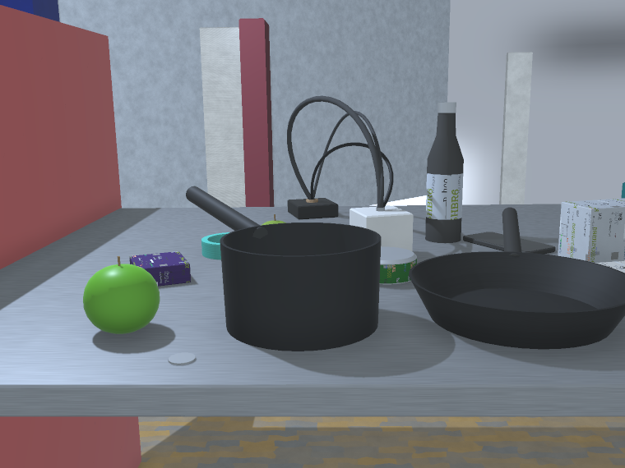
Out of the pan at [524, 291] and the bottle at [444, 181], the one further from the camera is the bottle.
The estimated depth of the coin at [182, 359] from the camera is 0.59 m.
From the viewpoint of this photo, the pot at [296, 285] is 0.60 m away.
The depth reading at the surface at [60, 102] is 1.15 m.
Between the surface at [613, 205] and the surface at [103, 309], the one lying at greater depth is the surface at [613, 205].
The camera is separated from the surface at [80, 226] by 1.23 m.
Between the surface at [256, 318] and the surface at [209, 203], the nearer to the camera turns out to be the surface at [256, 318].
